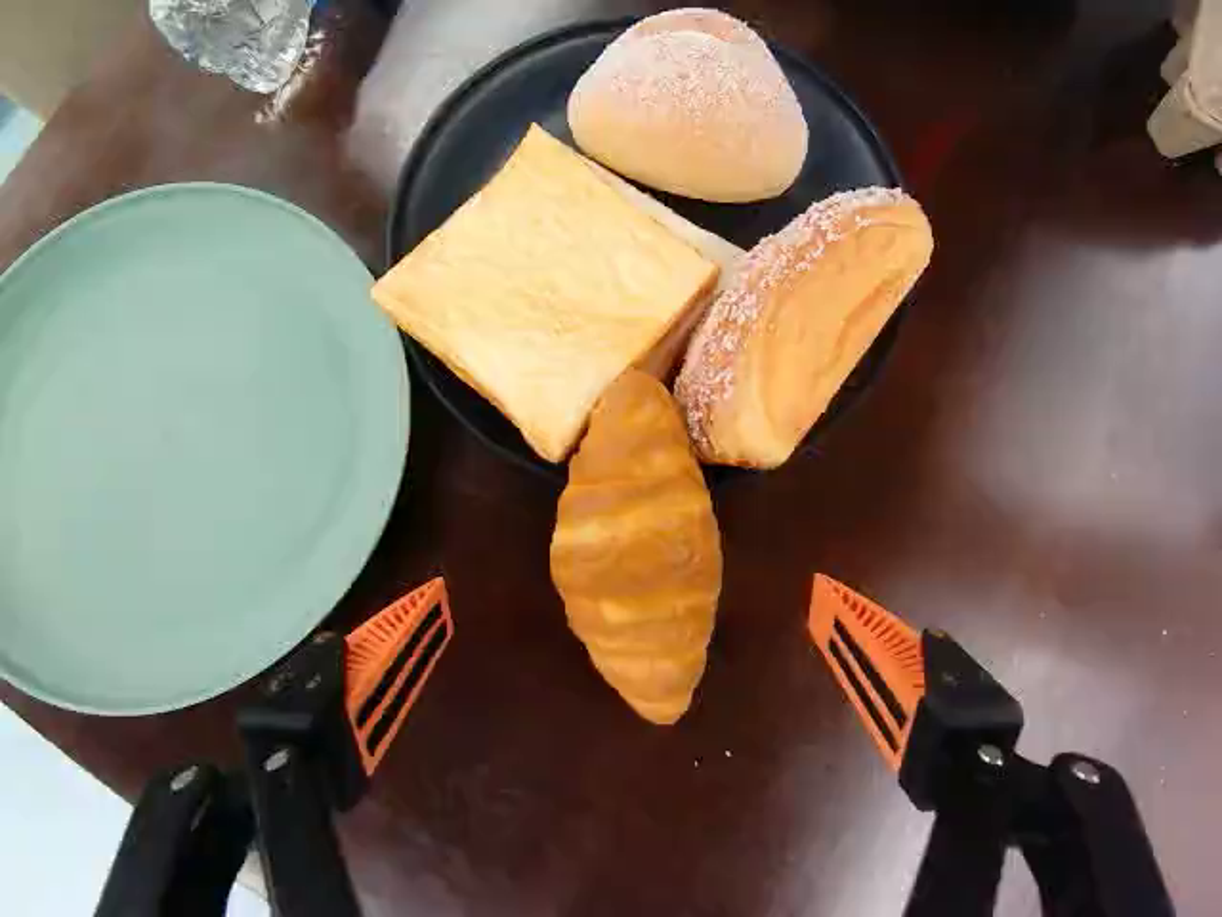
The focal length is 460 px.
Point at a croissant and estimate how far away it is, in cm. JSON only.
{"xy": [640, 562], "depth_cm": 16.3}
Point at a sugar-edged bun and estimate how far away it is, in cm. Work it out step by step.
Pixel: (812, 325)
Edges: (697, 454), (886, 188)
Span in pixels = sqrt((886 - 697)**2 + (454 - 188)**2) = 326 px
Physical span ~ 13.2 cm
Distance from the camera = focal length * physical span / span in pixels = 460 * 13.2 / 326 = 18.6 cm
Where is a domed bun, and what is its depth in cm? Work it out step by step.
Pixel: (688, 106)
Edges: (586, 72), (808, 135)
Span in pixels = sqrt((808 - 586)**2 + (135 - 72)**2) = 231 px
Physical span ~ 10.6 cm
Distance from the camera = focal length * physical span / span in pixels = 460 * 10.6 / 231 = 21.1 cm
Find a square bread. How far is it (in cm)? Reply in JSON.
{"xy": [537, 287], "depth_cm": 19.7}
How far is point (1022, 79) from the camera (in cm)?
25.3
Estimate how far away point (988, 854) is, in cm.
8.3
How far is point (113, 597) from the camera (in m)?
0.213
